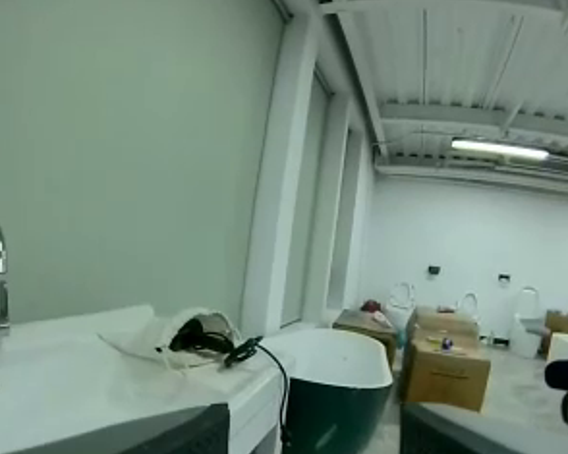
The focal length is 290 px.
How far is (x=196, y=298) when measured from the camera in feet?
4.250

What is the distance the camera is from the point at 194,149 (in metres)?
1.228

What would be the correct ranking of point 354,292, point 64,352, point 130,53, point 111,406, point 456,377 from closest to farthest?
point 111,406 → point 64,352 → point 130,53 → point 456,377 → point 354,292

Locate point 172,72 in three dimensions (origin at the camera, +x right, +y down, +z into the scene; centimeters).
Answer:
(-43.3, -59.8, 106.1)

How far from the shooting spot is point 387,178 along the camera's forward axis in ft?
15.804

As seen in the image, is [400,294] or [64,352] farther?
[400,294]

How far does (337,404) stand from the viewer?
870mm

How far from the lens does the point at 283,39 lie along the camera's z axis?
1.824 meters

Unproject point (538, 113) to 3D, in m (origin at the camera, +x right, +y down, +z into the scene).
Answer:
(2.841, -1.417, 2.551)

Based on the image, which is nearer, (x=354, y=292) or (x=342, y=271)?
(x=342, y=271)

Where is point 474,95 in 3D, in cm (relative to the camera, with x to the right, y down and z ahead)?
(201.9, -150.3, 269.4)

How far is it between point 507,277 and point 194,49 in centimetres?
499.1

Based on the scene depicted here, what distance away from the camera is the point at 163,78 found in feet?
3.354

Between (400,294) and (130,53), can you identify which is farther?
(400,294)

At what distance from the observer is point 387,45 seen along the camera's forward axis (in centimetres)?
234.5

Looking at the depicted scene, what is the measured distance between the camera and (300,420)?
0.887 meters

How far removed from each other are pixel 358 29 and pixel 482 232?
3641 mm

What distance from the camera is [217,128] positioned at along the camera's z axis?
1353 millimetres

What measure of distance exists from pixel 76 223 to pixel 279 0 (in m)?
1.766

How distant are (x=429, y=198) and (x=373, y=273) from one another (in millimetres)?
1593

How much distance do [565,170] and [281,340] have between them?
466.2cm

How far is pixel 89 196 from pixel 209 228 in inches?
24.13

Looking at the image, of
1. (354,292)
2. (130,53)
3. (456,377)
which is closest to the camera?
(130,53)
